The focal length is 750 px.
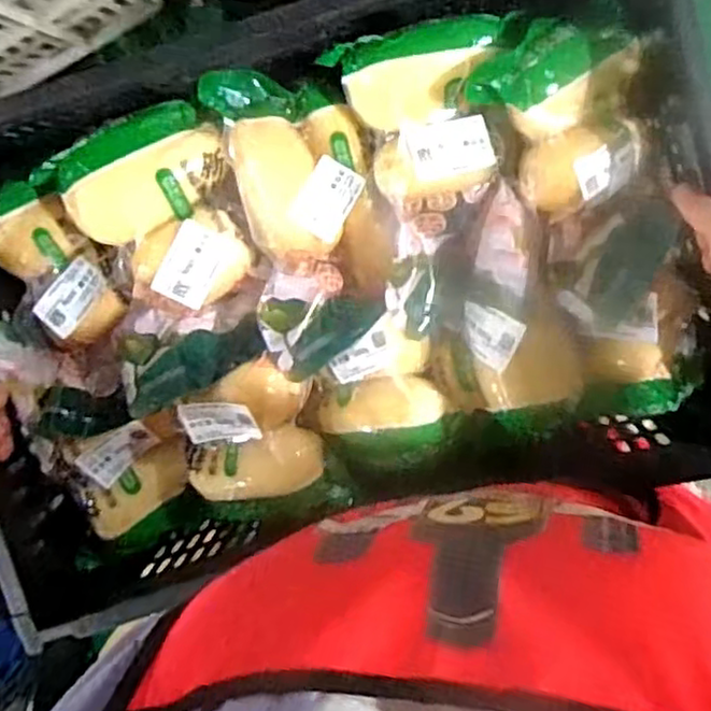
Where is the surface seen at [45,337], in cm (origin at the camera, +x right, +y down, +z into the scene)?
(-26.0, -2.2, 64.5)

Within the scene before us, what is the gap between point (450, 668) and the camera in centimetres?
24.9

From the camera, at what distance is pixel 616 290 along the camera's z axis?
1.789 feet

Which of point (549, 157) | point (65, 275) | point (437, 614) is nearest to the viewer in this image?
point (437, 614)

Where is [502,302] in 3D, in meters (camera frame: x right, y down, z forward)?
(0.115, -0.046, 0.573)

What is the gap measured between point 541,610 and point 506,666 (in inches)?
0.97

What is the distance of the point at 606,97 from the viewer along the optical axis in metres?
0.54

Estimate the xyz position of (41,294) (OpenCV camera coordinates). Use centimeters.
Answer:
(-26.0, -5.7, 63.0)

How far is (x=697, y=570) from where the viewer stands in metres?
0.27

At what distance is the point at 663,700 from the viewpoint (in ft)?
0.76

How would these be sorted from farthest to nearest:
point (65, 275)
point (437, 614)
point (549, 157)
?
point (65, 275), point (549, 157), point (437, 614)

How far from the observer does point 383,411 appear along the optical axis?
0.60 m

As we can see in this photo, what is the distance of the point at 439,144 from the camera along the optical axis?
543 mm

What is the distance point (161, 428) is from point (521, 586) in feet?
1.44

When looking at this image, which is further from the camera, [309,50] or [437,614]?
[309,50]

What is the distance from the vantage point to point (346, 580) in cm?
29.5

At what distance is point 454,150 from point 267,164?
0.15 meters

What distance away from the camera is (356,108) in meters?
0.56

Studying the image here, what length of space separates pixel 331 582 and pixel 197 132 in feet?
1.27

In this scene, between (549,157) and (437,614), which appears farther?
(549,157)

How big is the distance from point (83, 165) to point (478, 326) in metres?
0.33

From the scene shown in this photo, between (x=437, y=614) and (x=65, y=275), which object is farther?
(x=65, y=275)

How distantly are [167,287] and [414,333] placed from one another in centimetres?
19.5
